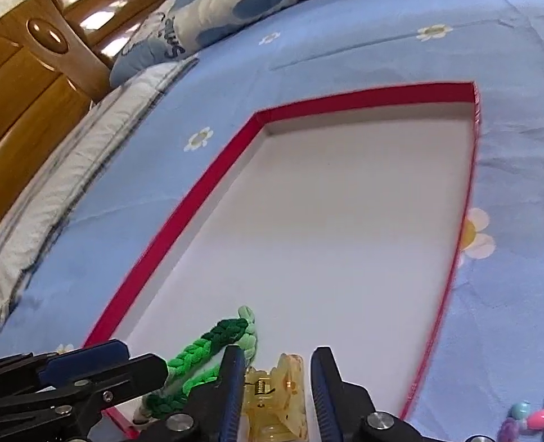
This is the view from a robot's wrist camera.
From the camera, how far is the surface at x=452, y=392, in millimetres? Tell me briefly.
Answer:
In this image, the depth of the surface at x=452, y=392 is roughly 112 mm.
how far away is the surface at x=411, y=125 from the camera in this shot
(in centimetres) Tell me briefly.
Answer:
The surface at x=411, y=125 lies at roughly 24.0 cm from the camera.
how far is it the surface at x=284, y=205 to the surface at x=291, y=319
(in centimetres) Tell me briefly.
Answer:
From the surface at x=284, y=205 to the surface at x=291, y=319 it is 9.6 cm.
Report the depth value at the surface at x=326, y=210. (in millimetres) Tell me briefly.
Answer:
Looking through the camera, the surface at x=326, y=210 is about 225 mm away.
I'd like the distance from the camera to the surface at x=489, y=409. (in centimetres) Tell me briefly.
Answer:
The distance between the lens and the surface at x=489, y=409 is 9.9 cm.
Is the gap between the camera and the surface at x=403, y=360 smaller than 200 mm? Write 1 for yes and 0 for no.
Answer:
1
